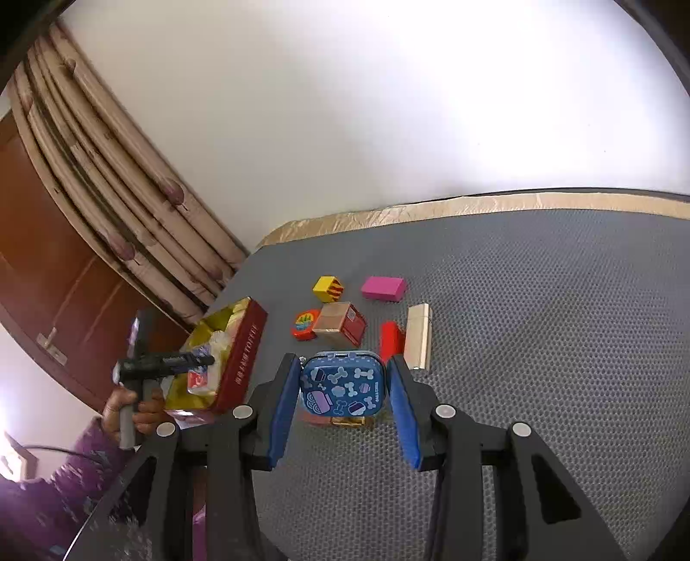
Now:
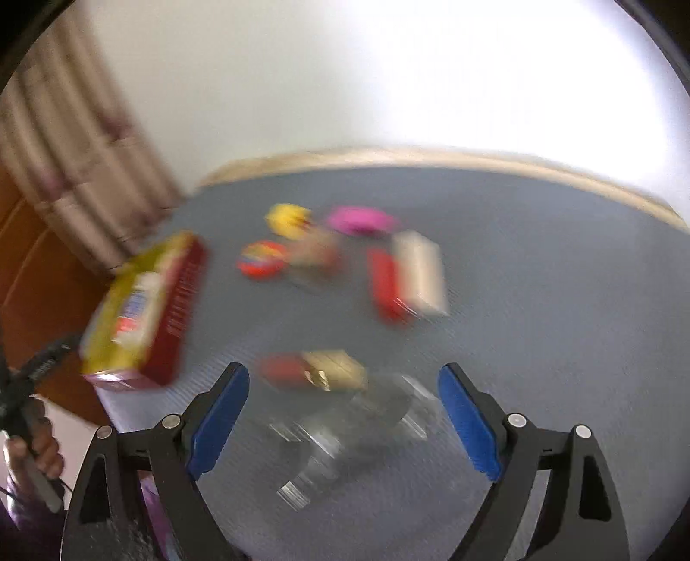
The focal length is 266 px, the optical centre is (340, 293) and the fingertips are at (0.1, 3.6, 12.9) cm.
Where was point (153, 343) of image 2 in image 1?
[222, 390]
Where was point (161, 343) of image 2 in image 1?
[229, 390]
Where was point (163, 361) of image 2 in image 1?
[230, 404]
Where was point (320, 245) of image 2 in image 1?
[347, 312]
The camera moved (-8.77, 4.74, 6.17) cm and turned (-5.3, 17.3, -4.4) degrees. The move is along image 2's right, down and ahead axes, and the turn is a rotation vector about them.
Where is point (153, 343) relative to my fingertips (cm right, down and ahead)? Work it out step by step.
In image 1: (222, 390)
Lens distortion: too large to triangulate
Depth by eye ≈ 25.9 cm
Right of the camera ≈ -22.6 cm
Down from the camera ≈ 6.1 cm
Offset = (right, down, depth) - fingertips = (-22.6, 6.1, 25.9) - (0.1, 3.6, 12.9) = (-22.7, 2.5, 13.0) cm
If I closed now, would that point be between the fingertips? no
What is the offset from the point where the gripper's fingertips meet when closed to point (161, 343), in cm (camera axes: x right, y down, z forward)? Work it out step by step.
In image 1: (229, 390)
Lens distortion: too large to triangulate
Depth by eye ≈ 27.1 cm
Right of the camera ≈ -22.2 cm
Down from the camera ≈ 6.2 cm
Offset = (right, down, depth) - fingertips = (-22.2, 6.2, 27.1) - (0.1, 3.6, 12.9) = (-22.3, 2.6, 14.2) cm
If I closed now, would that point be between the fingertips? no
